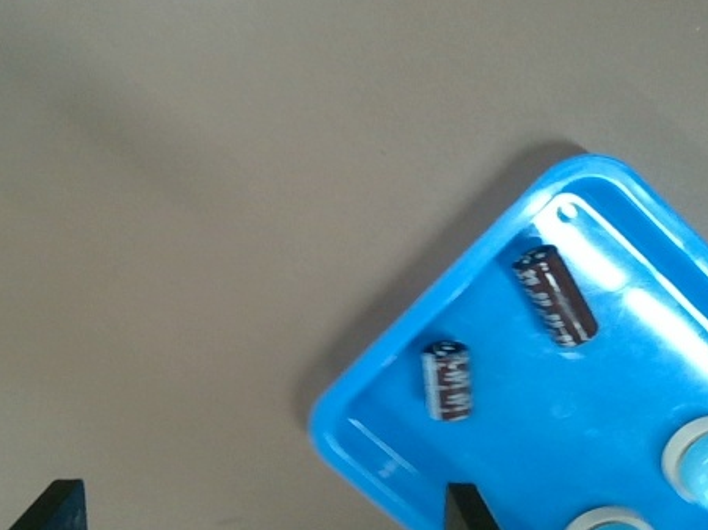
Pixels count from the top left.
The camera sees the spot at column 2, row 301 at a depth of 0.410 metres.
The spot at column 415, row 140 has a depth from the camera of 0.390 metres.
From the look of it, the spot at column 58, row 477 is 0.443 metres from the camera.
The distance between the lens and the spot at column 214, row 151 is 0.388 metres.
